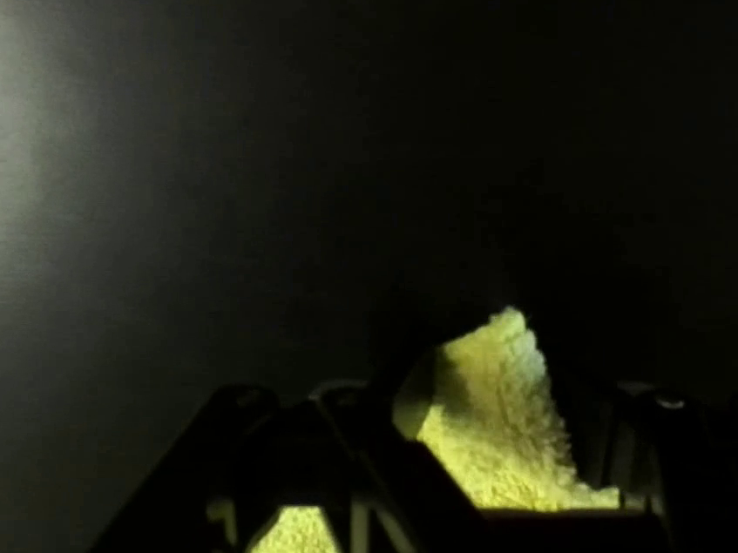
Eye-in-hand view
Can you tell how far the spot at column 495, row 147 is from the camera? Answer: 148 mm
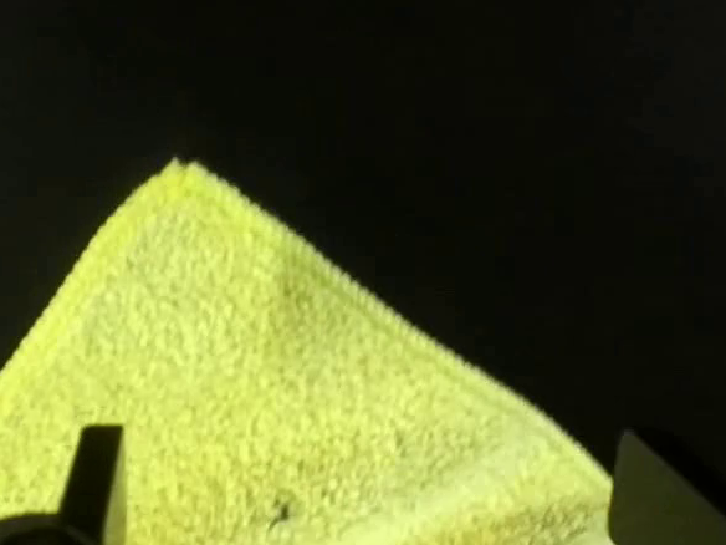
Can you tell how far the spot at column 149, row 357 is from the camera? Answer: 208 mm
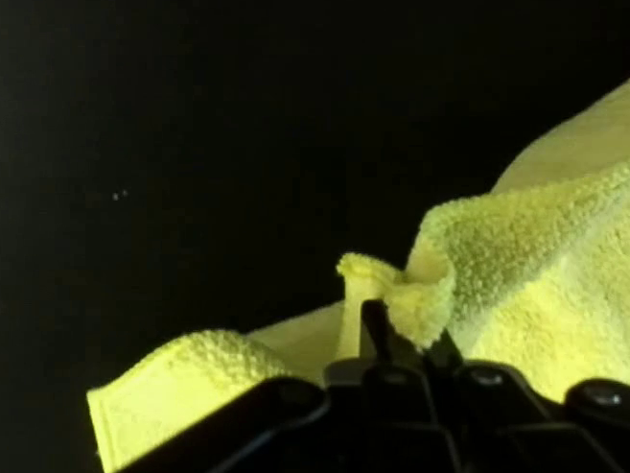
Can you tell how far the spot at column 330, row 290 is from the camera? Answer: 286 mm
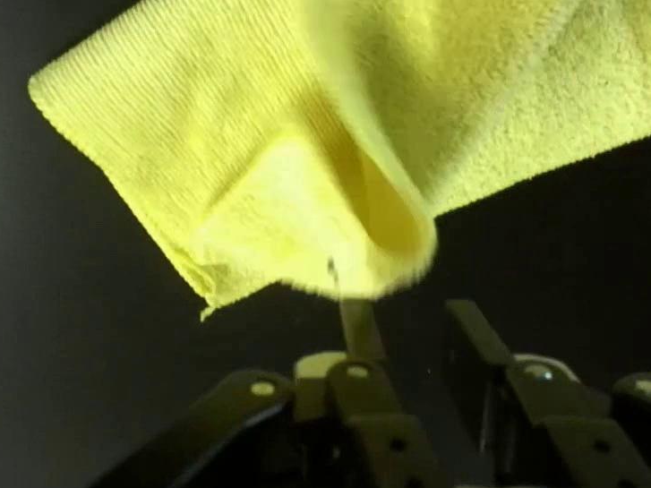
Can you tell how far the spot at column 141, row 427 is from the camera? Answer: 317 mm
